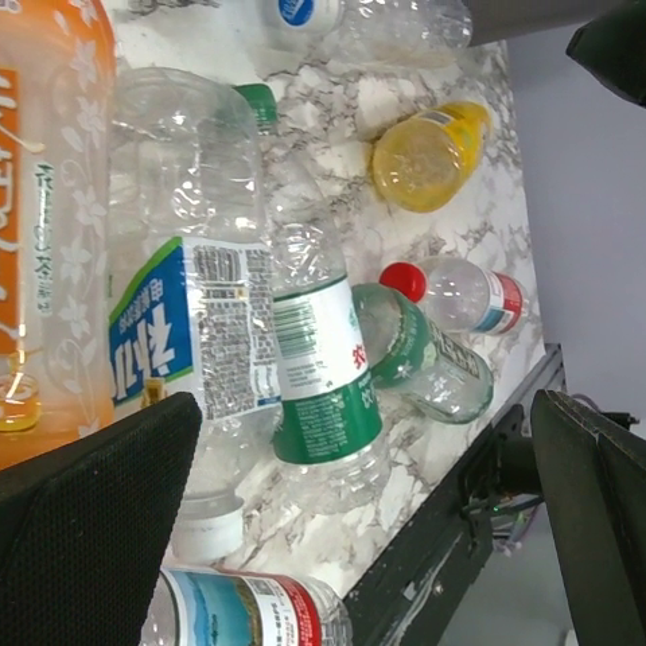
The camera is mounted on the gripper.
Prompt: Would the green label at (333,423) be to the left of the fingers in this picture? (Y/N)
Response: Y

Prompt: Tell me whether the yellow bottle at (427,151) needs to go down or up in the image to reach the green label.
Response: down

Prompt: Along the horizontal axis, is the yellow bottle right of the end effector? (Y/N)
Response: Y

